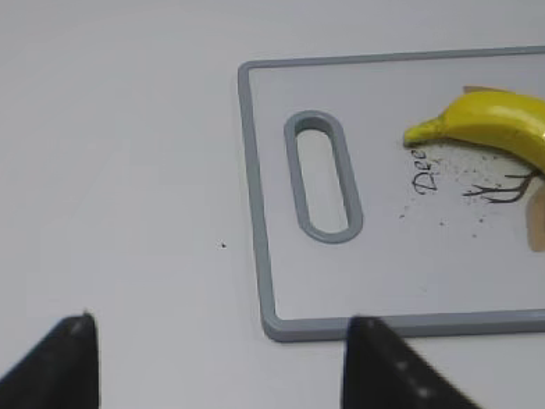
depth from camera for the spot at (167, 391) Approximately 35.5 centimeters
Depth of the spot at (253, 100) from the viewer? Approximately 48.9 centimeters
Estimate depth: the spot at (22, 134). Approximately 46.9 centimeters
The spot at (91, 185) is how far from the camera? Approximately 44.1 centimeters
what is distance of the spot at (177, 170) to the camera Approximately 45.0 centimeters
